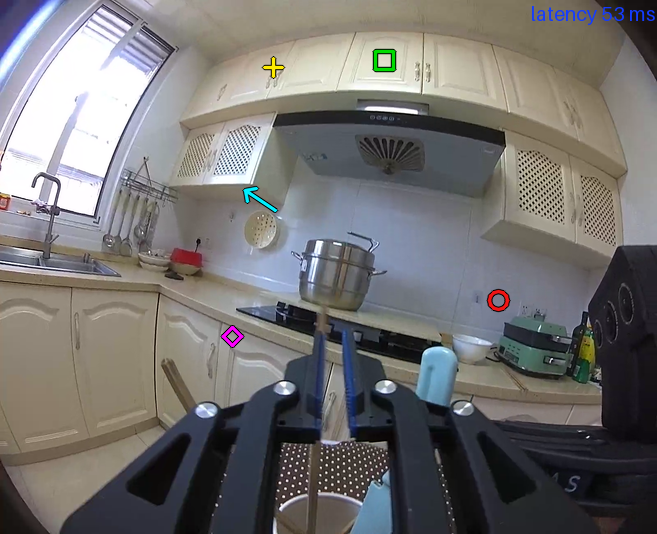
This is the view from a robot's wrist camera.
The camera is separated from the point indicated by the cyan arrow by 1.217 m.
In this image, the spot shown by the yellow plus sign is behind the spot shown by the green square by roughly 0.197 m.
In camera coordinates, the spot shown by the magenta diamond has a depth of 0.763 m.
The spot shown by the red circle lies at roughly 1.001 m from the camera.
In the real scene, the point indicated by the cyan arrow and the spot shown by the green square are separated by 0.964 m, point to point.
